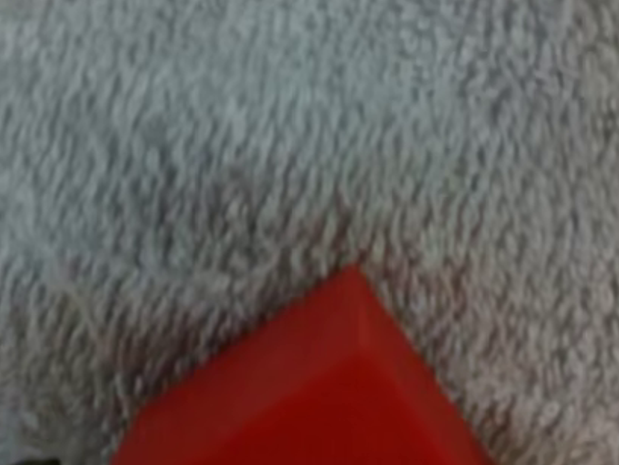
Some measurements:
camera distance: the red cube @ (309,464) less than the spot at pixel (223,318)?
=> yes
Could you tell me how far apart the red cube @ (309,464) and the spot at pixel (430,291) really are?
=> around 1.5 inches
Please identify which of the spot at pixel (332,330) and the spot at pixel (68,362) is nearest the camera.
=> the spot at pixel (332,330)
